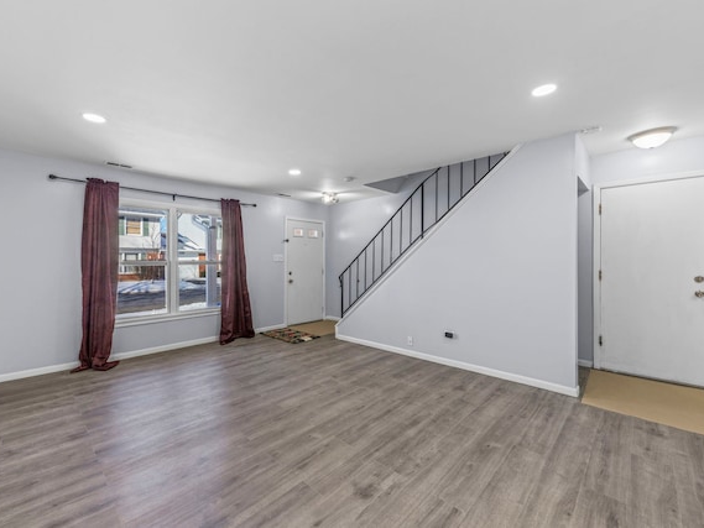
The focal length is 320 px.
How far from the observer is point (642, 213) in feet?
12.5

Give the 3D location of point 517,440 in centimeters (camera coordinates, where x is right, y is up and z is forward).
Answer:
(128, -137, 251)

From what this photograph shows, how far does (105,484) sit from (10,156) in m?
3.89

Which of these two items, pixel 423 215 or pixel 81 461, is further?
pixel 423 215

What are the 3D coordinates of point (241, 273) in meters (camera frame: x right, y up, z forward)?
(-1.94, -0.17, 5.48)

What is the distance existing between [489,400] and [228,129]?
3.70 m

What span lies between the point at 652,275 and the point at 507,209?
1.82 meters

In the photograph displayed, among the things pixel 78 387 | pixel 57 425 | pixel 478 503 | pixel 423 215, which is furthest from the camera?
pixel 423 215

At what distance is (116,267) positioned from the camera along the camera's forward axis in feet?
13.6

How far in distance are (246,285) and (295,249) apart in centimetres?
141

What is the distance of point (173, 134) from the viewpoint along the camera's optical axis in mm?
3106

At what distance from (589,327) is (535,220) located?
69.4 inches

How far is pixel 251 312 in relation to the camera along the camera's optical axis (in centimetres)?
580

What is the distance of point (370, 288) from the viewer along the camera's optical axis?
5203 millimetres

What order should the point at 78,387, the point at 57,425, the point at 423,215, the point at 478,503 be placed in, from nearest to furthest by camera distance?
the point at 478,503 < the point at 57,425 < the point at 78,387 < the point at 423,215

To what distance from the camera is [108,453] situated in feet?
7.38

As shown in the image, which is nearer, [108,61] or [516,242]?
[108,61]

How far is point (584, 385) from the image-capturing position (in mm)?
3574

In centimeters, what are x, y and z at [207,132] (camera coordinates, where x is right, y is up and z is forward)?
(-145, 131, 310)

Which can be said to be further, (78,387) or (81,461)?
(78,387)

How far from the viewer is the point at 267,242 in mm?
6087

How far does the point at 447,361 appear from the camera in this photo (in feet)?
13.9

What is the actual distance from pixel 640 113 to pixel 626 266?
1.87 meters
